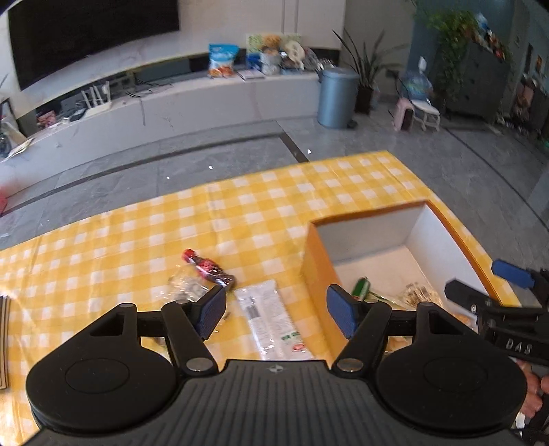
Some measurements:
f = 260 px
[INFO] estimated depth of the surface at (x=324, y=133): 1.52 m
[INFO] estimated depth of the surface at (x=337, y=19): 1.37 m
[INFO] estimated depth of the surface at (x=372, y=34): 1.51 m
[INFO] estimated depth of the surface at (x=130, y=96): 1.28 m
